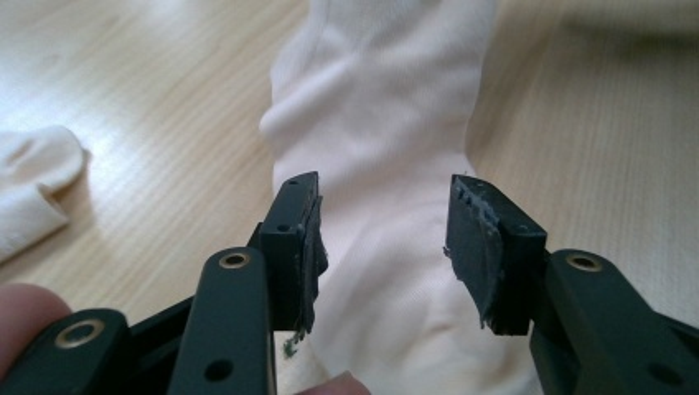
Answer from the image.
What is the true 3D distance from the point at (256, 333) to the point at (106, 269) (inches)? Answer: 4.4in
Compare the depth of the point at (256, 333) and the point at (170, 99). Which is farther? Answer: The point at (170, 99)
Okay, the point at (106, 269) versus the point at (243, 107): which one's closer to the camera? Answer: The point at (106, 269)
